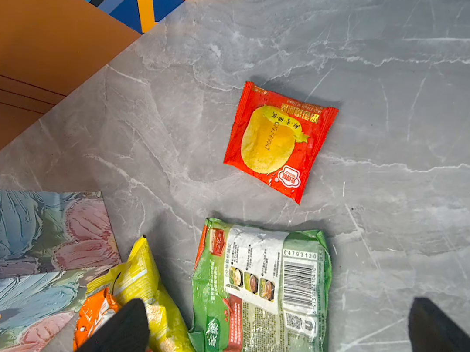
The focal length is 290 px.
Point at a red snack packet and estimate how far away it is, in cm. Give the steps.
Location: (279, 129)
Edges: (258, 178), (291, 98)
Span in the image = √((291 - 258)² + (178 - 98)²) = 87 px
True span ≈ 7.7 cm
Distance from the camera = focal length · true span / span in the image = 290 · 7.7 / 87 = 25.7 cm
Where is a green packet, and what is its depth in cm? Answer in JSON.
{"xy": [262, 272], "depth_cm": 25.8}
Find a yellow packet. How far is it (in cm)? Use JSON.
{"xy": [131, 279], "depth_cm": 30.1}
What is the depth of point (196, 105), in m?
0.354
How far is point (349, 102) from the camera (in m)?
0.261
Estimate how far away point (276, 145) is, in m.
0.274
